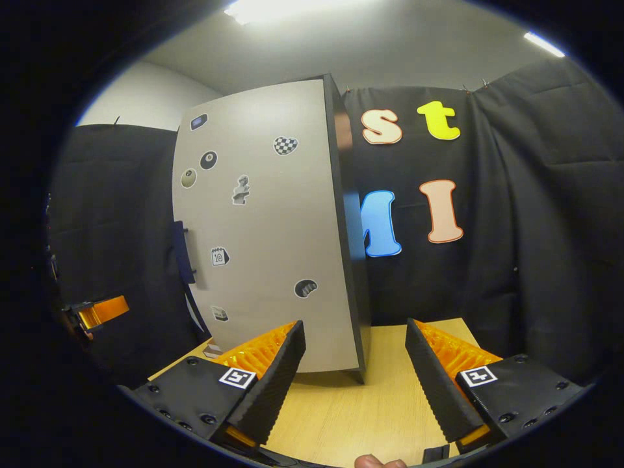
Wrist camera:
Q1. How much distance separates the camera from the spot at (266, 313)?
A. 43.6 centimeters
B. 27.2 centimeters
C. 112.1 centimeters
D. 69.9 centimeters
A1. A.

Q2. Give me the range from the camera to the spot at (399, 212).
A. 48.7 centimeters
B. 84.7 centimeters
A2. B.

Q3. What is the distance between the camera and the spot at (507, 208)?
A. 33.0 centimeters
B. 106.5 centimeters
C. 59.3 centimeters
A3. C.

Q4. How much distance lies between the spot at (266, 313) and the spot at (184, 247), point to point?
A. 4.1 centimeters
B. 14.4 centimeters
C. 26.7 centimeters
D. 7.7 centimeters
A4. C.

Q5. Depth order question: does the spot at (532, 225) come after the spot at (214, 115) going away from the camera?
A. No
B. Yes
A5. B.

Q6. Compute the depth of the spot at (184, 247) in camera coordinates.
A. 21.0 centimeters
B. 44.0 centimeters
C. 92.5 centimeters
A6. B.

Q7. Tell me how far it is between the spot at (214, 115) and the spot at (263, 220).
A. 16.2 centimeters
B. 33.7 centimeters
A7. B.

Q8. What's the camera's distance to the spot at (263, 220)?
A. 103.3 centimeters
B. 64.4 centimeters
C. 40.2 centimeters
A8. C.

